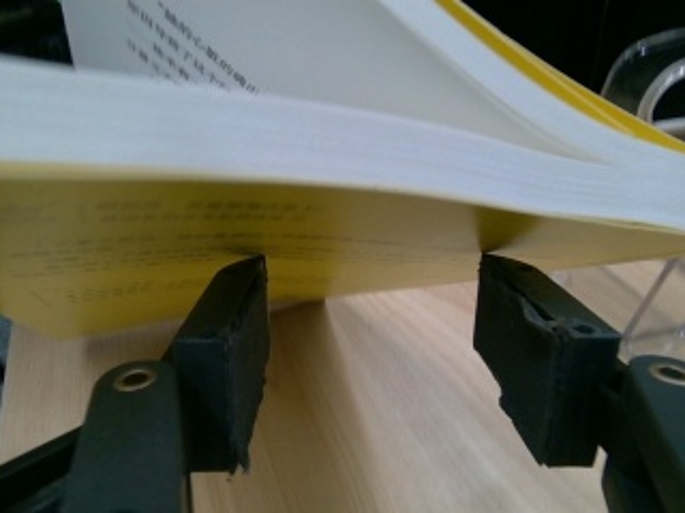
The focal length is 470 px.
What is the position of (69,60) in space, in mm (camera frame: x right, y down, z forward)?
(-106, -77, 178)

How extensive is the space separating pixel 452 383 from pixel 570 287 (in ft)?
0.395

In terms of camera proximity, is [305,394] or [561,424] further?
[305,394]

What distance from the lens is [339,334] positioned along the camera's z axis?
26.6 cm

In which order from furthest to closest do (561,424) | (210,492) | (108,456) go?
1. (210,492)
2. (561,424)
3. (108,456)

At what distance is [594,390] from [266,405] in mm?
180

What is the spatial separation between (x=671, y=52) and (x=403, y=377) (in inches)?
8.66

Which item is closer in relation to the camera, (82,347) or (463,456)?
(463,456)

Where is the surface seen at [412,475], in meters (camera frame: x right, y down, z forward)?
(0.030, 0.095, 0.202)

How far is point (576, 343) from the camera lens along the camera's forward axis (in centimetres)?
7.0

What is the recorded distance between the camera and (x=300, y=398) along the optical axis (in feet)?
0.758

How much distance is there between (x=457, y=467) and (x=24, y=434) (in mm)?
196

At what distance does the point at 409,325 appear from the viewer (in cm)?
27.4

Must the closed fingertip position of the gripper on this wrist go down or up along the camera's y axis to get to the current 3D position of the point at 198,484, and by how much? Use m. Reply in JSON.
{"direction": "down", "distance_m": 0.090}

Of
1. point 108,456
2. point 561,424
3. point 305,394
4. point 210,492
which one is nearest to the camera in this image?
point 108,456

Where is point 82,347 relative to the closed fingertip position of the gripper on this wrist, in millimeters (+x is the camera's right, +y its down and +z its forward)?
(-148, 43, 137)

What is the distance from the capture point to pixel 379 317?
10.96 inches

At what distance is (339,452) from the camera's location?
209 millimetres

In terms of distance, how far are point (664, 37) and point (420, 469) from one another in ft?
0.809

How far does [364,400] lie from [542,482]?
0.085m

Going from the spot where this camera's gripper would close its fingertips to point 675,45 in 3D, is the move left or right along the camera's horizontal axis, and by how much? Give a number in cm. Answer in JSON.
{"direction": "right", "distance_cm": 16.6}

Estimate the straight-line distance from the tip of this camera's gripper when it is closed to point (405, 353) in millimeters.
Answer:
154

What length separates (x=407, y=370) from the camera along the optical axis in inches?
9.74

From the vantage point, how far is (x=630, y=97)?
0.825 feet

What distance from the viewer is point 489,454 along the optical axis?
211mm

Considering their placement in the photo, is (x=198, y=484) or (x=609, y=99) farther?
(x=609, y=99)

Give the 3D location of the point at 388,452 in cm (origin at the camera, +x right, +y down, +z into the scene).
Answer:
(2.1, 8.9, 21.0)
